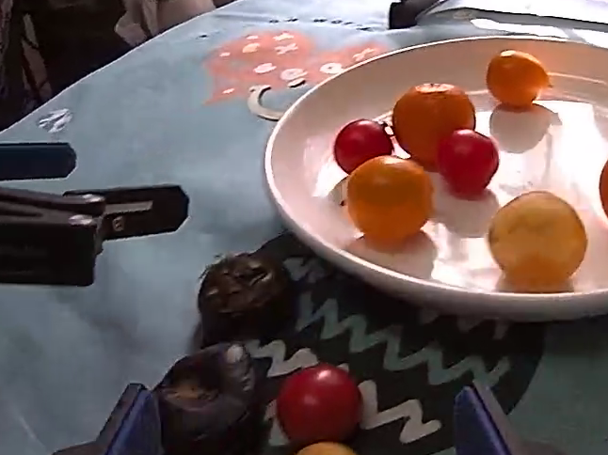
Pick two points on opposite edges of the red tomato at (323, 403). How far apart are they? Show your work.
Real size ≈ 2.9 cm
Edge pixels: (276, 410), (362, 399)
Size in the image = √((362 − 276)² + (410 − 399)²) = 87 px
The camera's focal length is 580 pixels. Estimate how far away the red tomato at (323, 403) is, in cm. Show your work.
Distance from the camera = focal length × real size / size in the image = 580 × 2.9 / 87 = 19.3 cm
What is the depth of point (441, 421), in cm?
19.4
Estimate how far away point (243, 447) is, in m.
0.199
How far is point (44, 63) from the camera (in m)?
1.925
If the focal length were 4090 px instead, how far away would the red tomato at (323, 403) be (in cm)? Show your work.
Distance from the camera = focal length × real size / size in the image = 4090 × 2.9 / 87 = 136.3 cm
